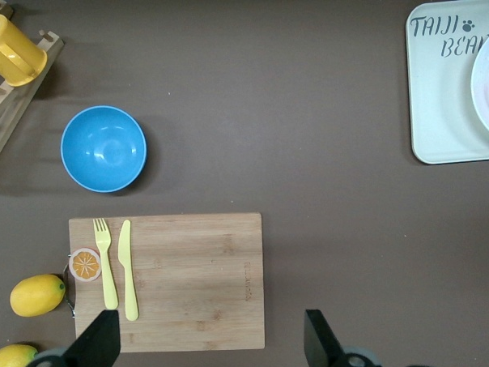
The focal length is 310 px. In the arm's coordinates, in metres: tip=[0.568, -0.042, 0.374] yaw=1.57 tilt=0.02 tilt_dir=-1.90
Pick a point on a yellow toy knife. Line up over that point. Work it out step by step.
Yellow toy knife: pixel (125, 239)
Going straight down, the gripper lands at: (230, 216)
Gap right in the image ≈ -0.181 m
Gap up in the image ≈ -0.034 m
Image right, in the arm's axes = (cos(yaw), sin(yaw)) = (cos(1.57), sin(1.57)) = (0.001, 1.000)
Image up, in the arm's axes = (-sin(yaw), cos(yaw)) = (-1.000, 0.001)
Move = gap right * image right + gap up * image up = -0.181 * (0.001, 1.000) + (-0.034) * (-1.000, 0.001) = (0.034, -0.181) m
Target = tip + move = (0.568, -0.042) + (0.034, -0.181) = (0.602, -0.223) m
Length of the move = sqrt(0.034^2 + (-0.181)^2) = 0.184 m
Lined up before moving (within 0.02 m)? 0.184 >= 0.02, so no
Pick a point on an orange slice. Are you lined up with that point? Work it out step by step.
Orange slice: pixel (85, 261)
Going straight down, the gripper lands at: (230, 216)
Gap right in the image ≈ -0.250 m
Gap up in the image ≈ -0.070 m
Image right, in the arm's axes = (cos(yaw), sin(yaw)) = (cos(1.57), sin(1.57)) = (0.001, 1.000)
Image up, in the arm's axes = (-sin(yaw), cos(yaw)) = (-1.000, 0.001)
Move = gap right * image right + gap up * image up = -0.250 * (0.001, 1.000) + (-0.070) * (-1.000, 0.001) = (0.070, -0.250) m
Target = tip + move = (0.568, -0.042) + (0.070, -0.250) = (0.638, -0.292) m
Length of the move = sqrt(0.070^2 + (-0.250)^2) = 0.260 m
Lined up (within 0.02 m)? 0.260 >= 0.02, so no
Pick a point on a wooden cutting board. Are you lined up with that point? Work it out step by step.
Wooden cutting board: pixel (198, 262)
Going straight down, the gripper lands at: (230, 216)
Gap right in the image ≈ -0.057 m
Gap up in the image ≈ -0.077 m
Image right, in the arm's axes = (cos(yaw), sin(yaw)) = (cos(1.57), sin(1.57)) = (0.001, 1.000)
Image up, in the arm's axes = (-sin(yaw), cos(yaw)) = (-1.000, 0.001)
Move = gap right * image right + gap up * image up = -0.057 * (0.001, 1.000) + (-0.077) * (-1.000, 0.001) = (0.077, -0.057) m
Target = tip + move = (0.568, -0.042) + (0.077, -0.057) = (0.645, -0.099) m
Length of the move = sqrt(0.077^2 + (-0.057)^2) = 0.096 m
Lined up (within 0.02 m)? 0.096 >= 0.02, so no
